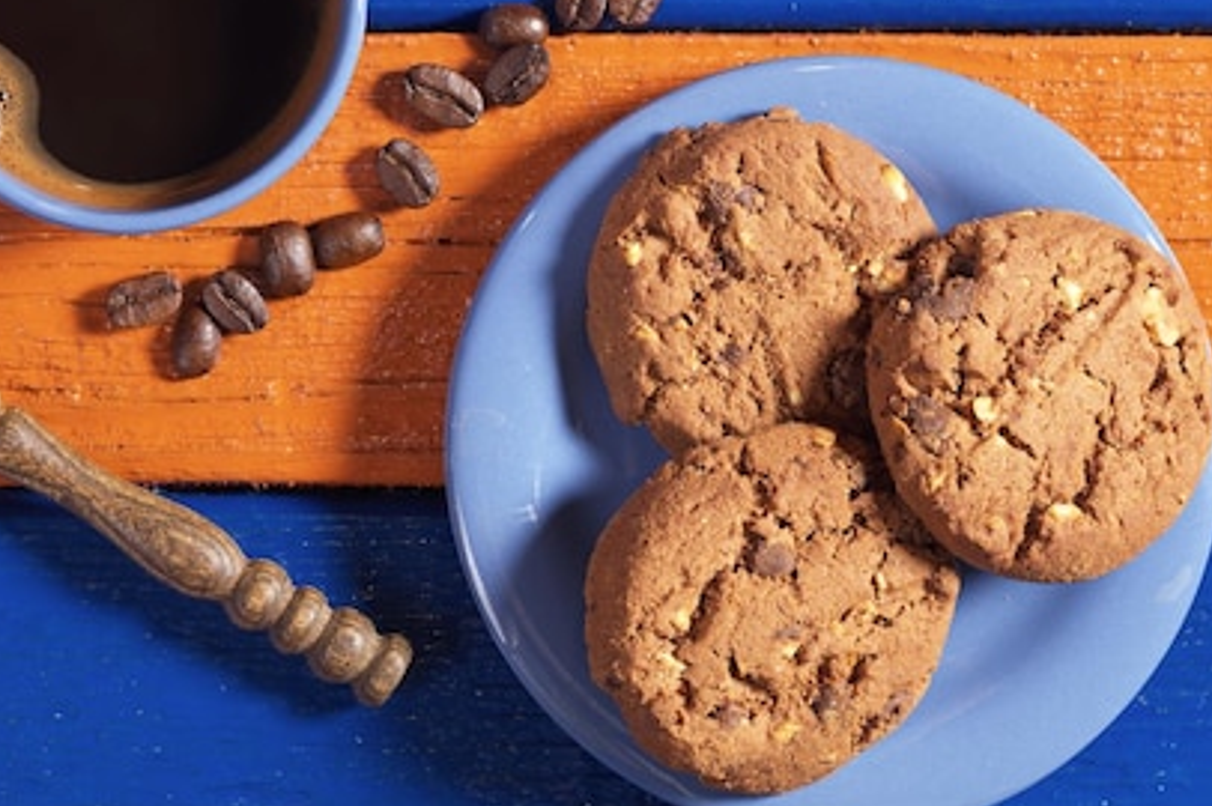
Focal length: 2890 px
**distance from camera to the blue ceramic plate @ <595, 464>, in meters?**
0.529 meters

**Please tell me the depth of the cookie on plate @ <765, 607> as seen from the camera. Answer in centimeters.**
50.6 centimeters

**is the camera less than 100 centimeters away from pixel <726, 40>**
Yes

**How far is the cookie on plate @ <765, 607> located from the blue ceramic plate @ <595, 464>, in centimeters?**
4.4 centimeters

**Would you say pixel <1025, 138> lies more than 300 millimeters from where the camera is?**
Yes

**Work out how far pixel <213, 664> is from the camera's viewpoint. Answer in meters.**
0.550 meters

